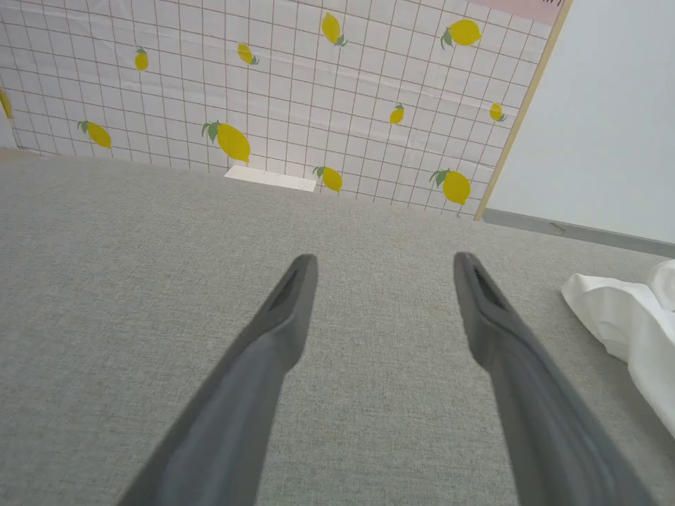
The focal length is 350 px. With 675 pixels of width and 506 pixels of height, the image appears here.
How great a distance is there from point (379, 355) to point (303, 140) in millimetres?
744

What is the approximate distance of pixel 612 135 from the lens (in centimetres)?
95.2

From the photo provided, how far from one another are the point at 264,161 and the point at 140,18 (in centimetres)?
39.0

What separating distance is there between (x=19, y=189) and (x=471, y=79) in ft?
2.64

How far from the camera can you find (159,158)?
927mm

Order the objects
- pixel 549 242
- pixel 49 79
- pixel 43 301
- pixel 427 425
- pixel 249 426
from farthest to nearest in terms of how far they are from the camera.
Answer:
pixel 49 79 → pixel 549 242 → pixel 43 301 → pixel 427 425 → pixel 249 426

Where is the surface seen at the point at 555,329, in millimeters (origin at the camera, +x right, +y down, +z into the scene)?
(176, 63, 261)

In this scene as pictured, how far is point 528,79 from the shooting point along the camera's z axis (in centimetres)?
73.3

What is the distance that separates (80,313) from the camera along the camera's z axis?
22.3 cm

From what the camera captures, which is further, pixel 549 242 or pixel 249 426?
pixel 549 242

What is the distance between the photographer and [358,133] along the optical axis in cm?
84.5

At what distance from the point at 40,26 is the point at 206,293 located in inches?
36.80

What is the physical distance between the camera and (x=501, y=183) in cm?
107.4

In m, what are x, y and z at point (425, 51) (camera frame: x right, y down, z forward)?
(0.193, -0.446, 0.724)

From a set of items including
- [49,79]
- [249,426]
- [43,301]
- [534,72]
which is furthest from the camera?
[49,79]

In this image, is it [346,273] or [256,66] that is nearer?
[346,273]

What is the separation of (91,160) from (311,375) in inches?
15.13

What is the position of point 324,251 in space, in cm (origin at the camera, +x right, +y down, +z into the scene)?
(-1.1, -0.2, 30.4)

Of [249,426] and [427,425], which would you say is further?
[427,425]

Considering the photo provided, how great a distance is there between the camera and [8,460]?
0.514ft

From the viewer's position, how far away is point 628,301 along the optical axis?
223 mm

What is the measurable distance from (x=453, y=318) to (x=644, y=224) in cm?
135.2

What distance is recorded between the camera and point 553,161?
1.02 meters
